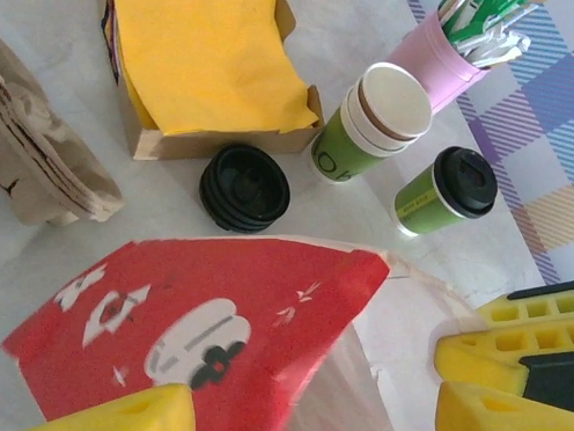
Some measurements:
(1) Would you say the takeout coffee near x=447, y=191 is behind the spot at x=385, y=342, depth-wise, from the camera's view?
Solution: yes
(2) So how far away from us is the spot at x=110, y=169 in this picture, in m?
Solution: Maybe 0.455m.
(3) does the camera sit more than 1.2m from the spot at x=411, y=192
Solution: no
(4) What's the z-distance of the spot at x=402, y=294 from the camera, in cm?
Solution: I'd estimate 17.2cm.
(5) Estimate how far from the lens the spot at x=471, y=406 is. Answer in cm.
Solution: I'd say 7.4cm.
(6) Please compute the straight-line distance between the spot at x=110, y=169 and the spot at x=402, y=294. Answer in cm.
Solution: Around 36.4cm, point to point.
